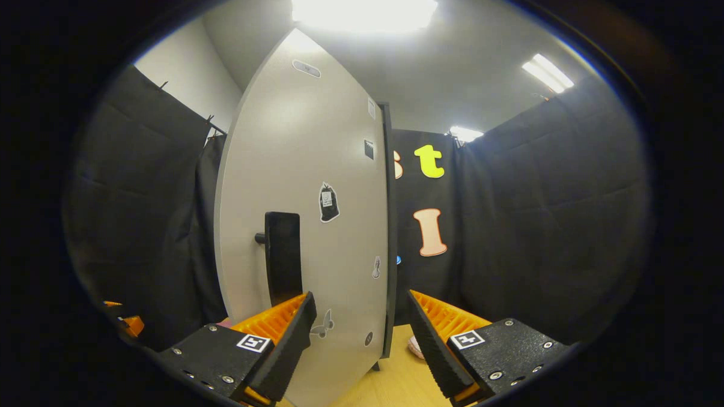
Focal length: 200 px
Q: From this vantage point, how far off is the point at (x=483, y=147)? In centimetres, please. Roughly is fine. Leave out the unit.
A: 99
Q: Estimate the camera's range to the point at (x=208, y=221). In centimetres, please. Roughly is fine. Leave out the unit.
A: 92
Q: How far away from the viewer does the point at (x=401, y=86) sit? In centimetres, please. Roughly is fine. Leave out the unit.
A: 175
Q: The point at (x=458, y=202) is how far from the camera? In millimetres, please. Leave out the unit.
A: 1086
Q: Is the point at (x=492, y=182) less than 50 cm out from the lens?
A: no
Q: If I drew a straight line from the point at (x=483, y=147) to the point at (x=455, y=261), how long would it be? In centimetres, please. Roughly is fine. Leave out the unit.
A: 81
